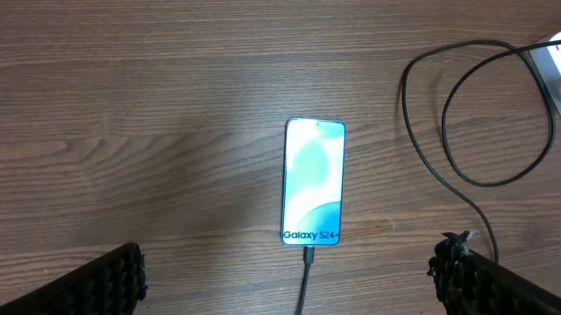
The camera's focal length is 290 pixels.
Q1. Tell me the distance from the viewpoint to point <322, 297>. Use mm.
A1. 371 mm.

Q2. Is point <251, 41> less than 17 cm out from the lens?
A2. No.

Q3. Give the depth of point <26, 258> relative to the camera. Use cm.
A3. 31.6 cm.

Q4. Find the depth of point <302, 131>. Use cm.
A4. 35.1 cm.

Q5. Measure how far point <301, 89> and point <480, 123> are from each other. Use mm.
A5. 261 mm.

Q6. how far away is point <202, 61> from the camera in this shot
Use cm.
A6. 33.8 cm.

